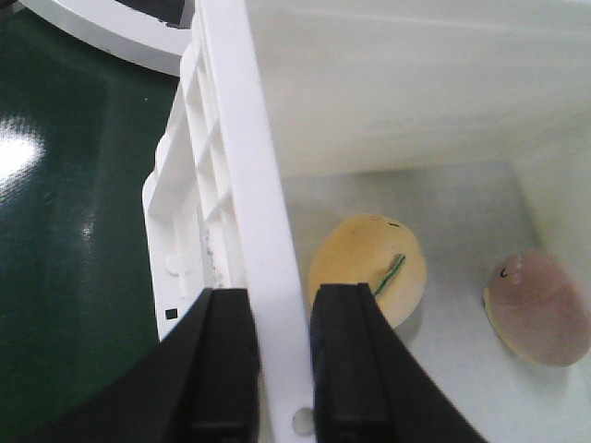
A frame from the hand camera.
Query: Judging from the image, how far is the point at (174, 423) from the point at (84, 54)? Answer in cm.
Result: ~40.8 centimeters
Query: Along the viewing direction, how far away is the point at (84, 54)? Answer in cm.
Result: ~40.3 centimeters
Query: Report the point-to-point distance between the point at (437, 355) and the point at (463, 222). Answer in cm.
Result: ~13.3 centimeters
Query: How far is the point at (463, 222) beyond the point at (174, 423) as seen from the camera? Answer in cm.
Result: ~37.3 centimeters
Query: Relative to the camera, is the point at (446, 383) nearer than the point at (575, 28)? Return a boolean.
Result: False
